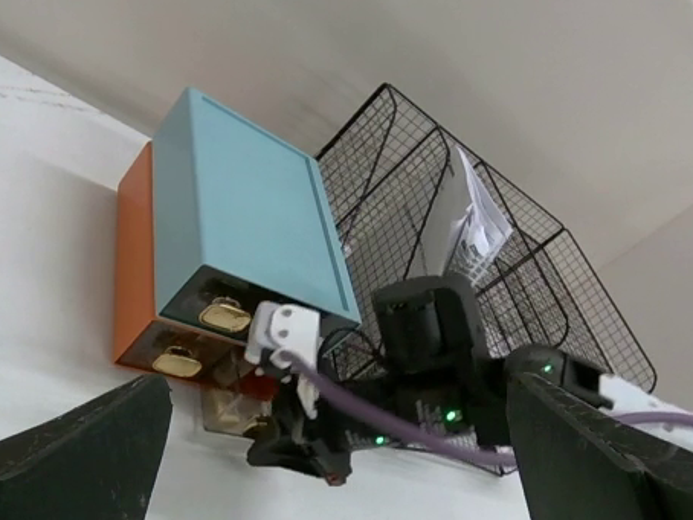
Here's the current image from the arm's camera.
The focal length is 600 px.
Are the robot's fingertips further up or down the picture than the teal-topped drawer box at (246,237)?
Down

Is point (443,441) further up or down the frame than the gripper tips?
Down

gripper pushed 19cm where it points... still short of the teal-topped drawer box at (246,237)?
Yes

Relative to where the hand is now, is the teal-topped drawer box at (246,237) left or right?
Left

